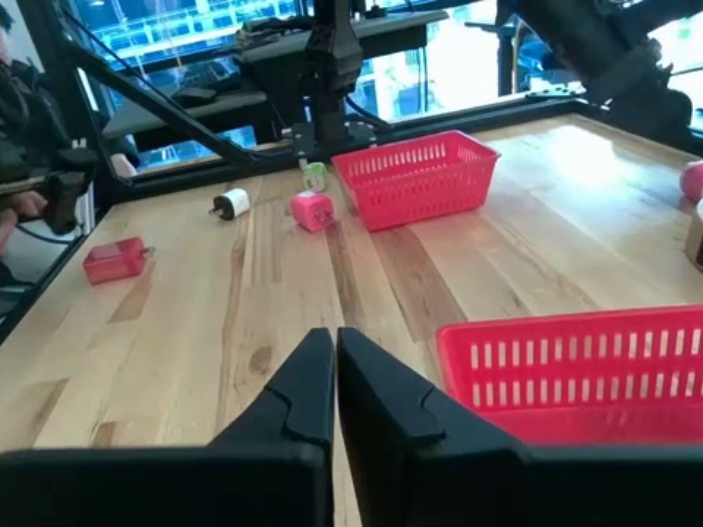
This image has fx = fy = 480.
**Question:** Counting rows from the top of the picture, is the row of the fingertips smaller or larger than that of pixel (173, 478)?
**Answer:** smaller

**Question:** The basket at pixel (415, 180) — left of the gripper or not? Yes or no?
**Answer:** no

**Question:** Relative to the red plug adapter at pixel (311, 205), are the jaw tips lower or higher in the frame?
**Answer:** lower

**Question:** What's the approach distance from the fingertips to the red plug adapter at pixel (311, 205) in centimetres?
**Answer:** 40.3 cm

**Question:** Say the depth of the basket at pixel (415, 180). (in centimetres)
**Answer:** 46.6 cm

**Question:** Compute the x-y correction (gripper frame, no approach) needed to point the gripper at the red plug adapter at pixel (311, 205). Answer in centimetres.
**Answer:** 0.3 cm right, then 6.5 cm down

